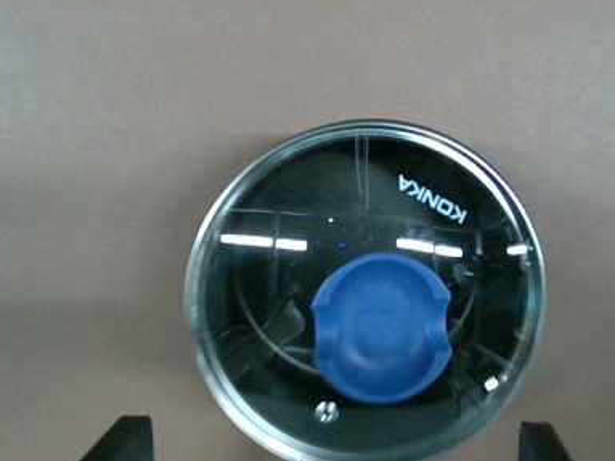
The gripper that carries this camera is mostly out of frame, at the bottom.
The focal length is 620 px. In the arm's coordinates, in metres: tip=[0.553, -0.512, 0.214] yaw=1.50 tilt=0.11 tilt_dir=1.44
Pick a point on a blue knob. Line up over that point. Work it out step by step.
Blue knob: pixel (378, 330)
Going straight down, the gripper lands at: (327, 358)
Offset right in the image ≈ 0.021 m
Offset up in the image ≈ 0.010 m
Image right, in the arm's axes = (cos(yaw), sin(yaw)) = (cos(1.50), sin(1.50)) = (0.071, 0.997)
Image up, in the arm's axes = (-sin(yaw), cos(yaw)) = (-0.997, 0.071)
Move = offset right · image right + offset up · image up = 0.021 · (0.071, 0.997) + 0.010 · (-0.997, 0.071) = (-0.008, 0.022) m
Target = tip + move = (0.553, -0.512) + (-0.008, 0.022) = (0.545, -0.490) m
Distance to move = √((-0.008)² + 0.022²) = 0.023 m
Lined up already (within 0.02 m)? 0.023 ≥ 0.02, so no
